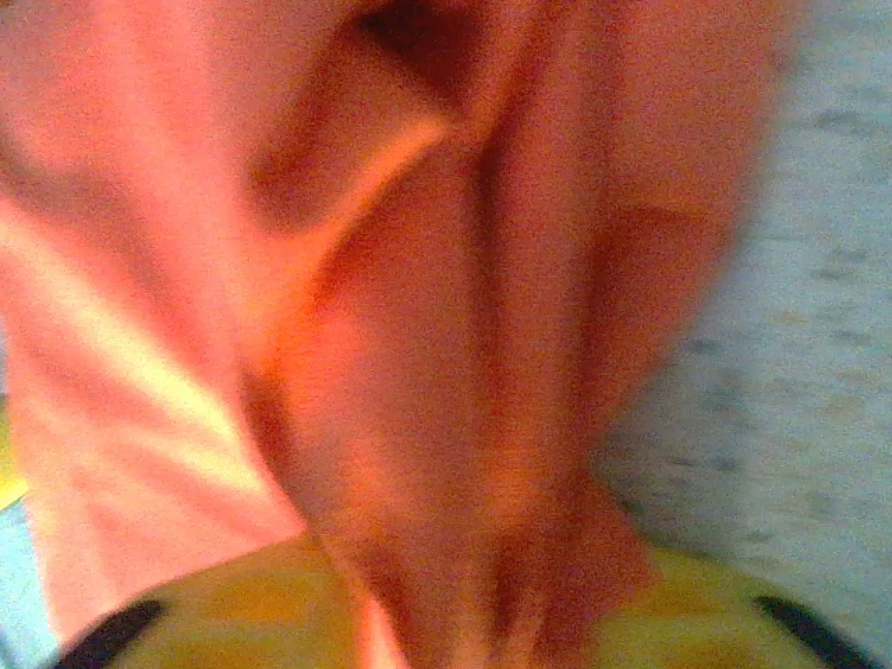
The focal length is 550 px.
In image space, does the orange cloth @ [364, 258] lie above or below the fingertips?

above

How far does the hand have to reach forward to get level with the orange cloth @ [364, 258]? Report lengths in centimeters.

0.9 centimeters

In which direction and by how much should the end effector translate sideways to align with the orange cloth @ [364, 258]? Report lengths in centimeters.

1.4 centimeters to the left

